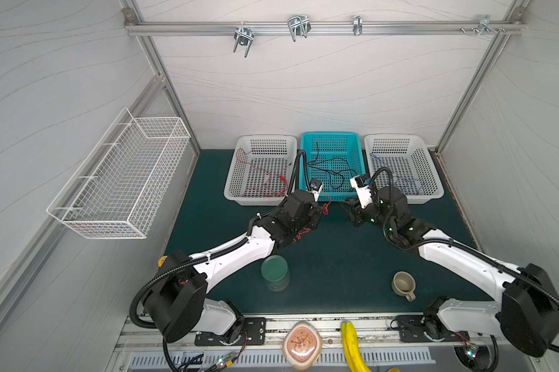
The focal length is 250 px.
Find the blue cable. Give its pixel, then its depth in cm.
(420, 191), 107.5 cm
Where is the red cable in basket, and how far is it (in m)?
(283, 179), 1.118 m
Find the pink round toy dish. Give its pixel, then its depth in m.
(303, 343), 0.706 m
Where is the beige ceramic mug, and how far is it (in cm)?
(404, 282), 84.2 cm
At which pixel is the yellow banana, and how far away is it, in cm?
(351, 349), 67.4 cm
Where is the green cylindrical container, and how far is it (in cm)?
(275, 272), 75.8 cm
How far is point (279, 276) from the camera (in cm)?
74.9
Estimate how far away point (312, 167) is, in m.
1.178
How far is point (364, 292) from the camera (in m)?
0.829
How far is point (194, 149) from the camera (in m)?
1.240
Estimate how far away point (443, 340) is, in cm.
73.8
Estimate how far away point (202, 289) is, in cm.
41.5
